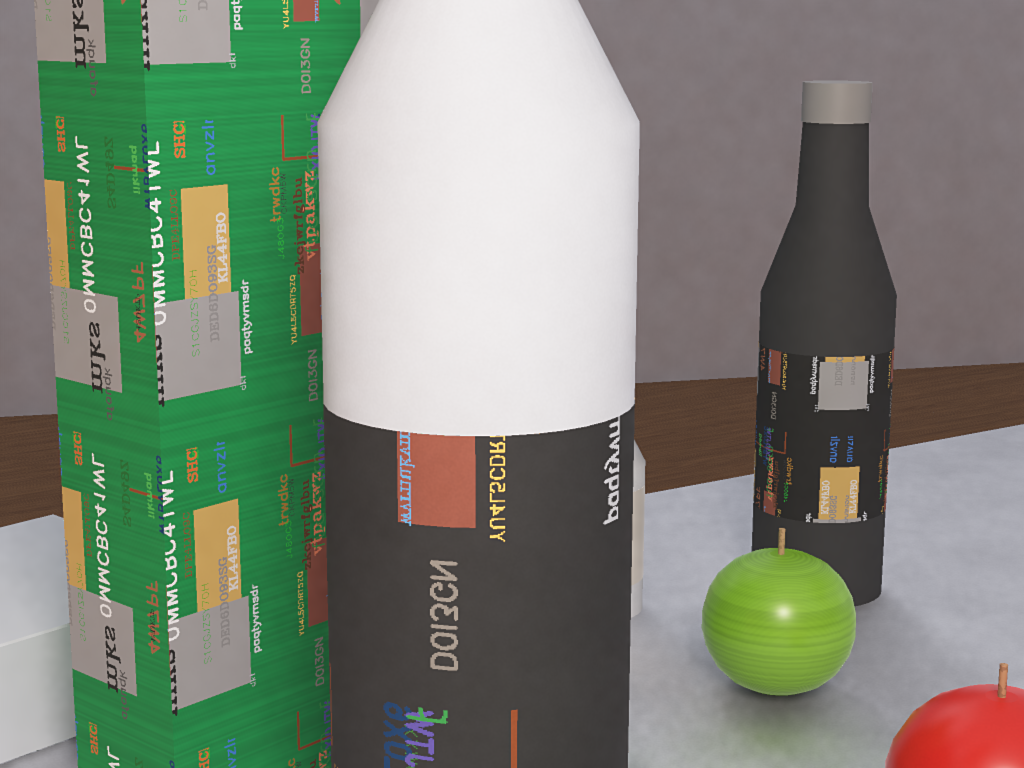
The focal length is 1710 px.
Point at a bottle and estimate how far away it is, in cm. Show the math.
Location: (827, 354)
Opposite edges: (759, 339), (893, 345)
Size in pixels = √((893 - 759)² + (345 - 339)²) = 134 px
True size ≈ 5.8 cm
Depth = focal length × true size / size in pixels = 1710 × 5.8 / 134 = 74.0 cm
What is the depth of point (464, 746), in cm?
45.9
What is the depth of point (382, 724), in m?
0.467
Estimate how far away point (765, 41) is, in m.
4.136
